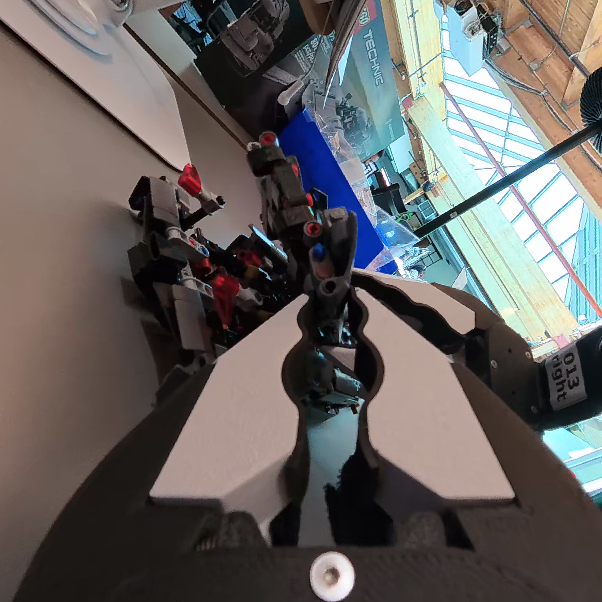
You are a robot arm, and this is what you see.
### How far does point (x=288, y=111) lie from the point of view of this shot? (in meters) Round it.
0.62 m

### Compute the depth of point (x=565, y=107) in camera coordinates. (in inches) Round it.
155 in

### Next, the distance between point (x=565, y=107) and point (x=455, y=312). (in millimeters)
5179 mm

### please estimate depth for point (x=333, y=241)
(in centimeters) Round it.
13 cm

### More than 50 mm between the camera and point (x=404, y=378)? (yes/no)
Yes

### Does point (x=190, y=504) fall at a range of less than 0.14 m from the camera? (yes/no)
Yes

